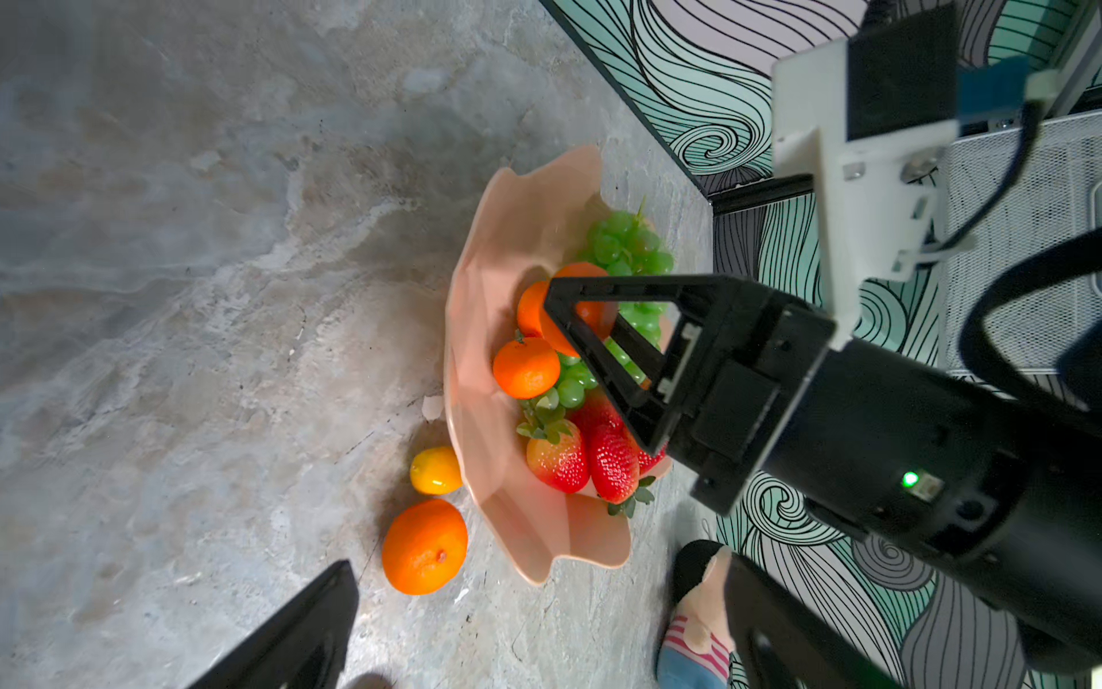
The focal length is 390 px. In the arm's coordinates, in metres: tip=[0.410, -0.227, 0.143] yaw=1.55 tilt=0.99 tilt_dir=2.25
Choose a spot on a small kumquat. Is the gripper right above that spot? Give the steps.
Small kumquat: pixel (437, 471)
Where the gripper would land: (319, 492)
Error right in the image: about 0.052 m
Error up in the image: about 0.003 m
Image right, in the arm's axes = (cos(yaw), sin(yaw)) = (cos(1.55), sin(1.55)) = (0.021, 1.000)
Image up, in the arm's axes = (-sin(yaw), cos(yaw)) = (-1.000, 0.021)
Move = error right * image right + error up * image up = 0.052 * (0.021, 1.000) + 0.003 * (-1.000, 0.021) = (-0.002, 0.052) m
Target = tip + move = (0.410, -0.227) + (-0.002, 0.052) = (0.408, -0.175) m
Length of the move = sqrt((-0.002)^2 + 0.052^2) = 0.052 m
Lined up (within 0.02 m)? 0.052 >= 0.02, so no
